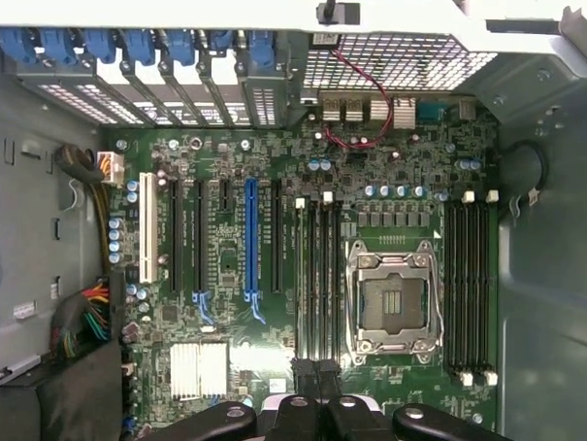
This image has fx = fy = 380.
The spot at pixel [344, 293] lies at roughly three hundred seventeen millimetres from the camera.
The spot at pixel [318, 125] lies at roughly three hundred twenty millimetres from the camera.
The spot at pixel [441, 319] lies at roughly three hundred seventeen millimetres from the camera.
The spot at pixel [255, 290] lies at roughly three hundred five millimetres from the camera.
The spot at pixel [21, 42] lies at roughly one hundred eighty-nine millimetres from the camera.
